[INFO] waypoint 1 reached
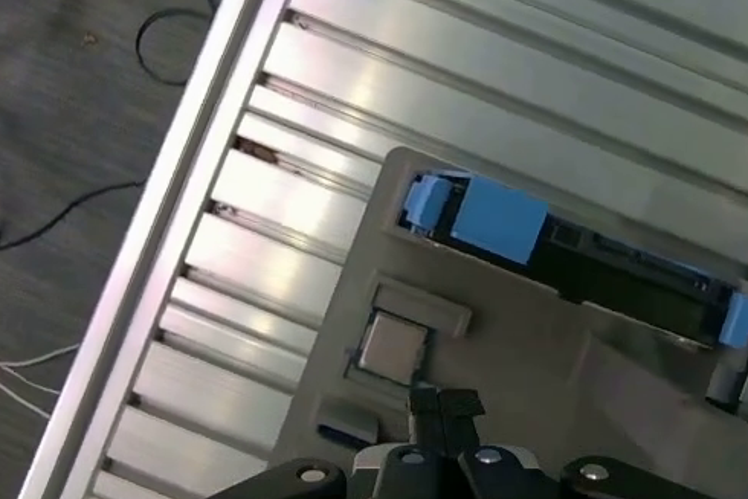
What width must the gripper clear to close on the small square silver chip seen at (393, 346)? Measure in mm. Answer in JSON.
{"result_mm": 34}

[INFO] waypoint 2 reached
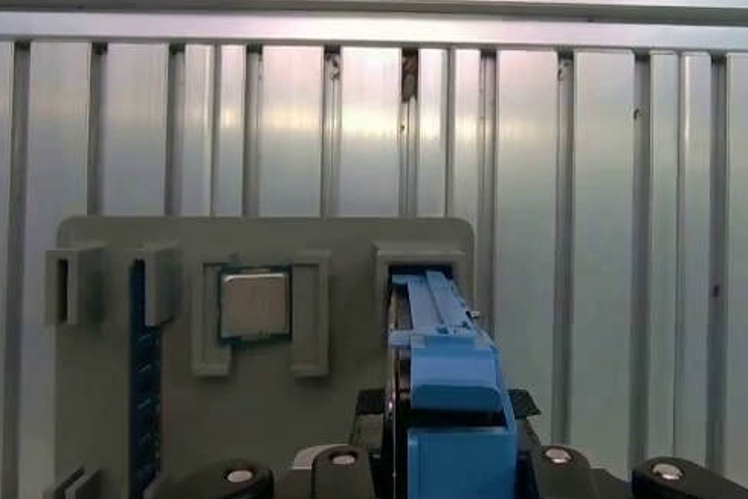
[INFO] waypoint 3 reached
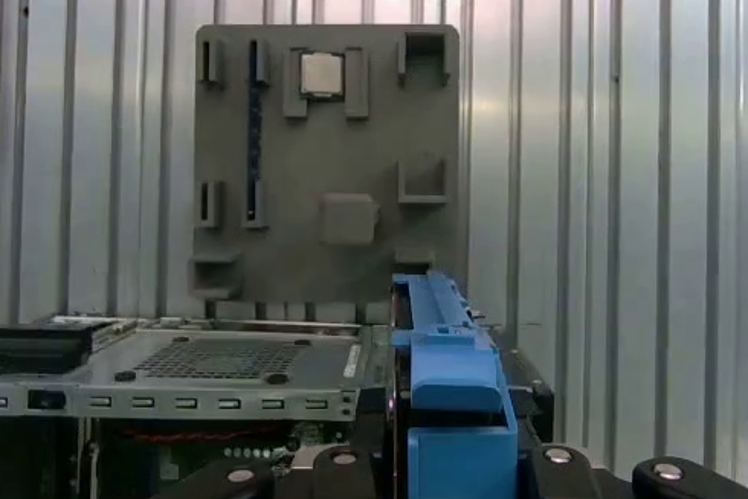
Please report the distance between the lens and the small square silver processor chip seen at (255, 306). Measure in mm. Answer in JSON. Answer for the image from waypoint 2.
{"result_mm": 289}

